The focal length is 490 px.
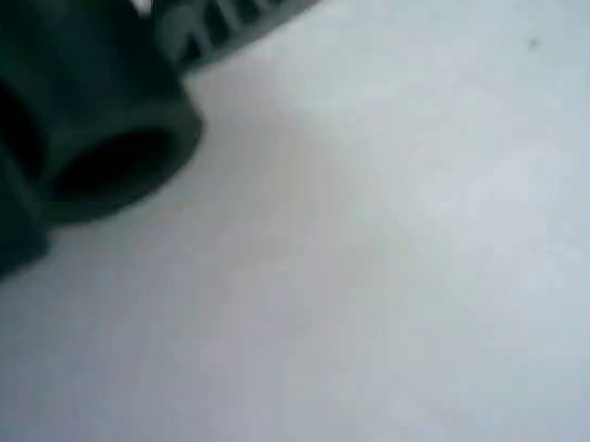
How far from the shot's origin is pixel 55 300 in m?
0.146

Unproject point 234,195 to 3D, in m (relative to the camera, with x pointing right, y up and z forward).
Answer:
(-0.017, 0.007, 0.137)

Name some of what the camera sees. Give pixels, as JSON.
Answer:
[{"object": "black hollow sleeve", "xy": [111, 139]}]

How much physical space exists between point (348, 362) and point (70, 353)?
86 millimetres

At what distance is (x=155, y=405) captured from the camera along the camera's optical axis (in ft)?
0.519

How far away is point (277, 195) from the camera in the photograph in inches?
5.40

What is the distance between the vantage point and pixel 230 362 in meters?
0.154

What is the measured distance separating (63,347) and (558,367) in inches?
6.15

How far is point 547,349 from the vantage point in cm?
15.5

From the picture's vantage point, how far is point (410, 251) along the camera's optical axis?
143 mm

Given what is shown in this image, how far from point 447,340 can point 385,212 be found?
47 mm

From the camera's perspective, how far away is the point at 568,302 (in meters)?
0.150

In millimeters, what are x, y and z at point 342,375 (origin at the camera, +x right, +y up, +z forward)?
(15, -50, 156)

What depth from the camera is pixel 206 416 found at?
6.29 inches
